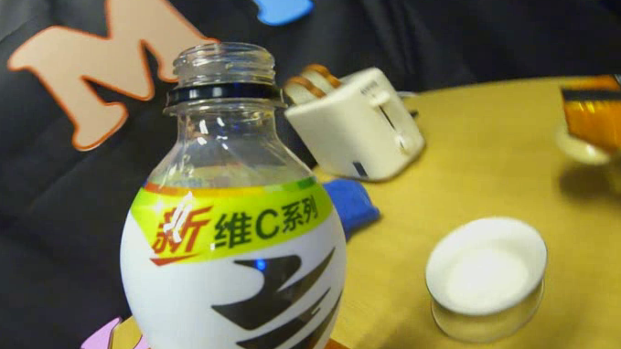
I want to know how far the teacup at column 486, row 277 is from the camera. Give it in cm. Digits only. 16.8
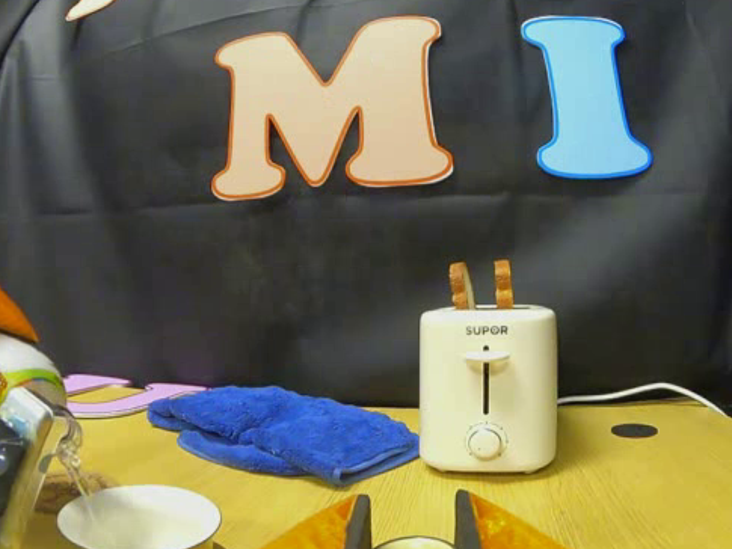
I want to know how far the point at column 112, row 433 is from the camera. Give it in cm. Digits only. 53.7
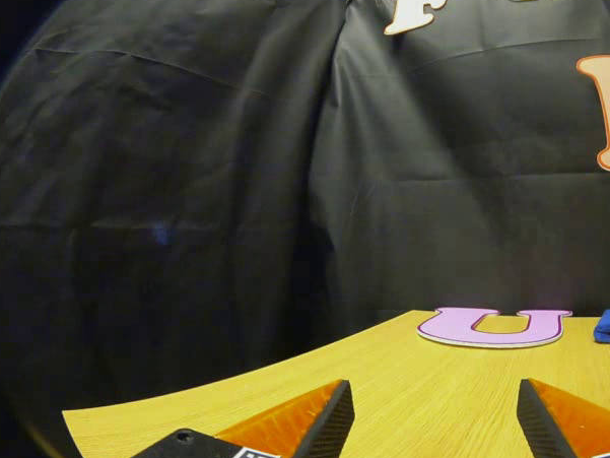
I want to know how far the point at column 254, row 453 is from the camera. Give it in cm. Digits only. 7.9
